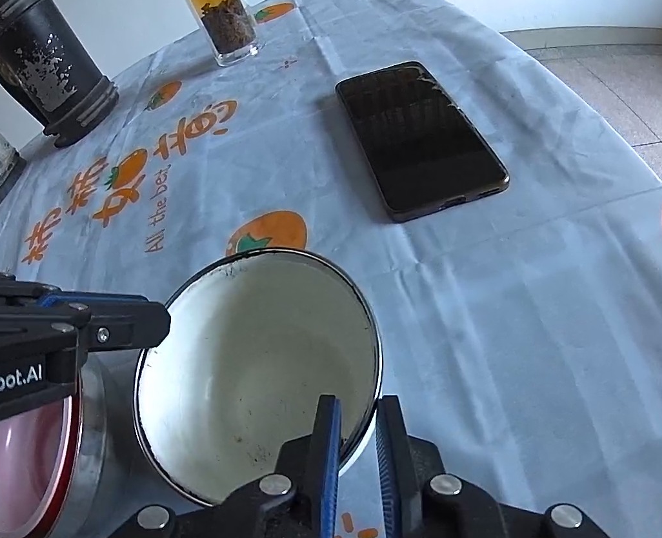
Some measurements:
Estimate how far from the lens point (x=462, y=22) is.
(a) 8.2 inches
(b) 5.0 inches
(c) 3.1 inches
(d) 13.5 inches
d
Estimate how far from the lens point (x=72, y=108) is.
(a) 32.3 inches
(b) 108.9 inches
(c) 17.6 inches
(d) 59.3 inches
c
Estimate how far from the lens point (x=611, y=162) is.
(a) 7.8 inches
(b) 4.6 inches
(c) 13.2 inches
a
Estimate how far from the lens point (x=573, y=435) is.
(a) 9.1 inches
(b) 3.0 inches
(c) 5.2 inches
c
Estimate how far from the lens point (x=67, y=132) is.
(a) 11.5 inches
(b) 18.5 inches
b
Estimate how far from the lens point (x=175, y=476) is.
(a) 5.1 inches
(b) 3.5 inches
a
